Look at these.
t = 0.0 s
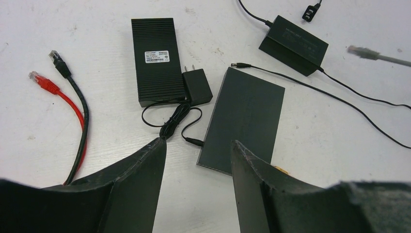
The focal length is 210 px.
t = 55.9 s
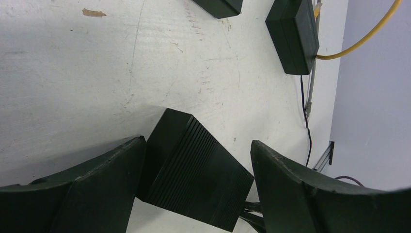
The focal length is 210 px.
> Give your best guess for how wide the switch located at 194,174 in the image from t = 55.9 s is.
~0.065 m
